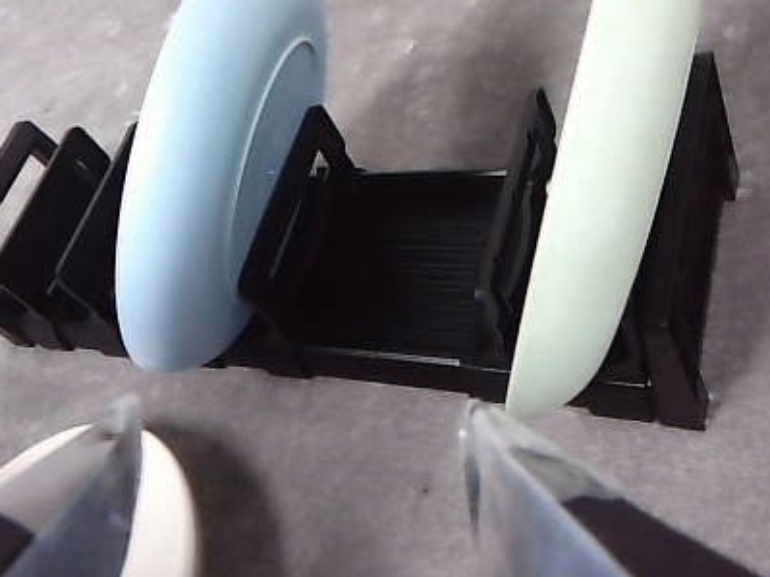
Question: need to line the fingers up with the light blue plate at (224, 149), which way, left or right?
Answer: My answer: left.

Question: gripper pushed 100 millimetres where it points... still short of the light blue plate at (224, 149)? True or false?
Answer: True

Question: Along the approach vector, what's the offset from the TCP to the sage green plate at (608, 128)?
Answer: Around 0.10 metres forward.

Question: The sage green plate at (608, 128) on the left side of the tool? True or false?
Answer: False

